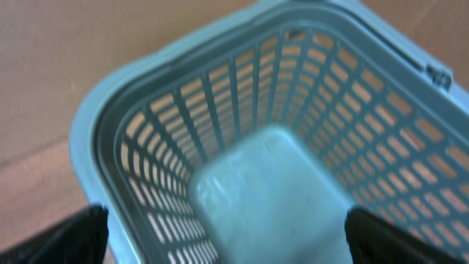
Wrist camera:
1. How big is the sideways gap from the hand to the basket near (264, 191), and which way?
right by 5.4cm
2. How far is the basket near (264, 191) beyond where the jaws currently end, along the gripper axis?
25.4cm
